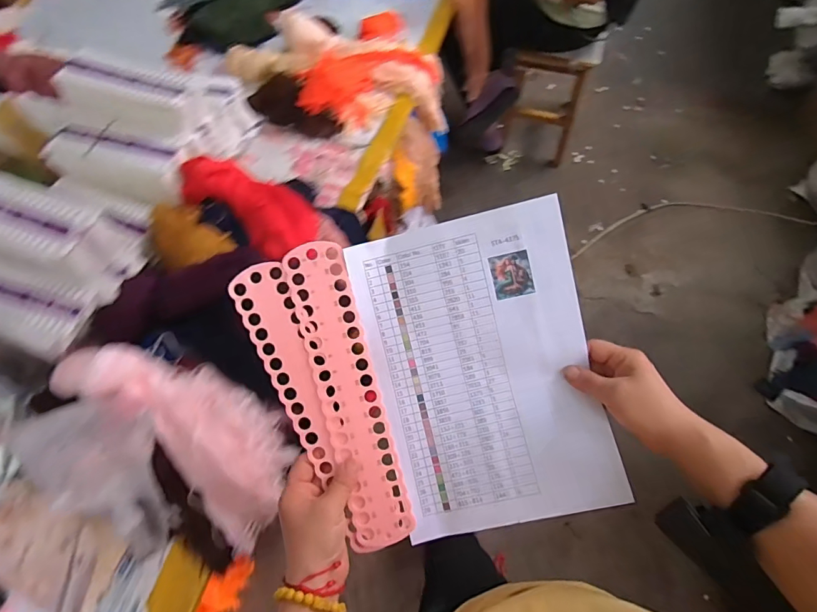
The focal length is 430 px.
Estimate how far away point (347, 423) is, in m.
0.411
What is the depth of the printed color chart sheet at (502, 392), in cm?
42.1
